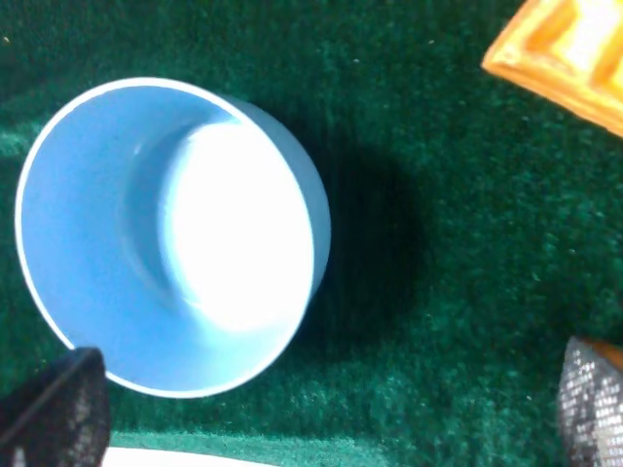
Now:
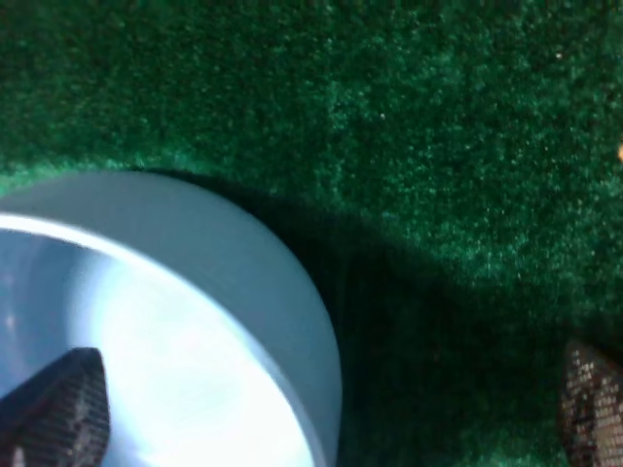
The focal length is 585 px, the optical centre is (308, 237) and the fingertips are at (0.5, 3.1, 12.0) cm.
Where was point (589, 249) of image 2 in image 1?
[484, 140]
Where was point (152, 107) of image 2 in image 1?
[220, 59]
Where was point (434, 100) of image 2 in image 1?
[385, 50]
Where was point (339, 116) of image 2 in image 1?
[330, 61]
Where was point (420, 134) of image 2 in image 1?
[377, 71]
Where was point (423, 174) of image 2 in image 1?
[381, 96]
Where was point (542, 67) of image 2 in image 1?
[446, 29]
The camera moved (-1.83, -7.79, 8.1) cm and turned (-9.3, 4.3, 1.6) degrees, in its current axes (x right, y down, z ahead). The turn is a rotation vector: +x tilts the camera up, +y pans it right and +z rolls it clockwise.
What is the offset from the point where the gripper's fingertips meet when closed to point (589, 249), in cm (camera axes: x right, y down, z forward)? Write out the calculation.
In image 1: (484, 140)
Lens distortion: small
With the camera's turn undone = (484, 140) rotated by (9.3, -4.3, -1.6) degrees = (439, 37)
Parallax in y = 37 − 249 = -212 px
Pixels from centre = 37 − 237 = -200 px
Depth = (focal length × move down − pixels from centre × move ahead) / parallax = (585 × (-7.79) − (-200) × 8.1) / (-212) = (-4557.15 − (-1620)) / (-212) = -2937.15 / (-212) = 13.9 cm
Right of the camera = (x − centre x) × depth / focal length = (589 − 308) × 13.9 / 585 = 6.7 cm
Down from the camera = (y − centre y) × depth / focal length = (249 − 237) × 13.9 / 585 = 0.3 cm
From the fingertips = (right, down, depth) − fingertips = (6.7, 0.3, 13.9) − (0.5, 3.1, 12.0) = (6.2, -2.8, 1.9) cm
Between the fingers? no
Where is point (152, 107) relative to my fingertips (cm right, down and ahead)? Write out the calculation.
In image 1: (220, 59)
Lens distortion: small
With the camera's turn undone = (220, 59) rotated by (9.3, -4.3, -1.6) degrees = (160, -51)
Parallax in y = -51 − 107 = -158 px
Pixels from centre = -51 − 237 = -288 px
Depth = (focal length × move down − pixels from centre × move ahead) / parallax = (585 × (-7.79) − (-288) × 8.1) / (-158) = (-4557.15 − (-2332.8)) / (-158) = -2224.35 / (-158) = 14.1 cm
Right of the camera = (x − centre x) × depth / focal length = (152 − 308) × 14.1 / 585 = -3.8 cm
Down from the camera = (y − centre y) × depth / focal length = (107 − 237) × 14.1 / 585 = -3.1 cm
From the fingertips = (right, down, depth) − fingertips = (-3.8, -3.1, 14.1) − (0.5, 3.1, 12.0) = (-4.3, -6.2, 2.1) cm
Between the fingers? no
